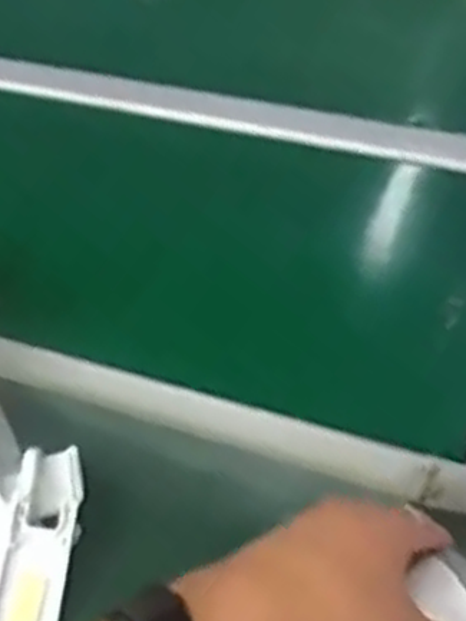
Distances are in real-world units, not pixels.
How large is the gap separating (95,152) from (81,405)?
0.315 meters

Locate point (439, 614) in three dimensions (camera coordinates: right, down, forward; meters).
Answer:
(0.104, 0.153, 0.502)

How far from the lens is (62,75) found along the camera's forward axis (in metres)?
1.097

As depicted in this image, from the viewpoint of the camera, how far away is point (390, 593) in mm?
445

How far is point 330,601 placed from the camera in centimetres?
42.5

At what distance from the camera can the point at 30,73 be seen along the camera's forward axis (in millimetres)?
1111

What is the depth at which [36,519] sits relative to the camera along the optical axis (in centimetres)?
59.2

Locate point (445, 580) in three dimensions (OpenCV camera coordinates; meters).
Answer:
(0.110, 0.139, 0.513)

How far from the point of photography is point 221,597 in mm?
405

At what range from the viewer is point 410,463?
63.0cm

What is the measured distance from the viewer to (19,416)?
2.108 ft

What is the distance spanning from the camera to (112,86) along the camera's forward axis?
1.076 meters

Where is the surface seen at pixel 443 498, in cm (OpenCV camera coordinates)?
(13.1, 11.7, 61.4)
